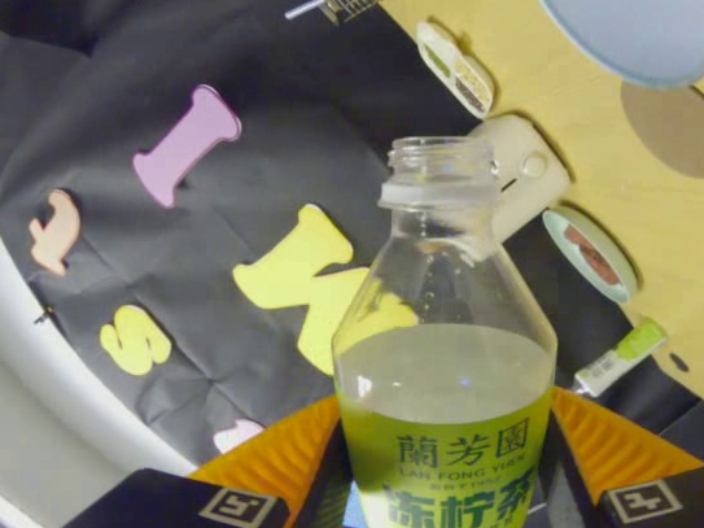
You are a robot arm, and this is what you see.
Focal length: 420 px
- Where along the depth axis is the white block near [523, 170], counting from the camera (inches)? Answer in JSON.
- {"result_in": 17.6}
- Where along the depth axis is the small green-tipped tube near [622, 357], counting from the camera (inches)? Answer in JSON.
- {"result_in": 22.4}
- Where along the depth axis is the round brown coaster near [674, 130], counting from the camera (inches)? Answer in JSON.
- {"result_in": 8.8}
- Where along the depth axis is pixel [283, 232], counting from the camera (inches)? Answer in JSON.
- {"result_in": 35.1}
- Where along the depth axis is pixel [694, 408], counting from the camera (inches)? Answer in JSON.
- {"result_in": 28.2}
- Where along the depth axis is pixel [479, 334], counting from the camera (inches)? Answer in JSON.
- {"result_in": 3.8}
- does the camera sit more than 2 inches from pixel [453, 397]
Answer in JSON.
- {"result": true}
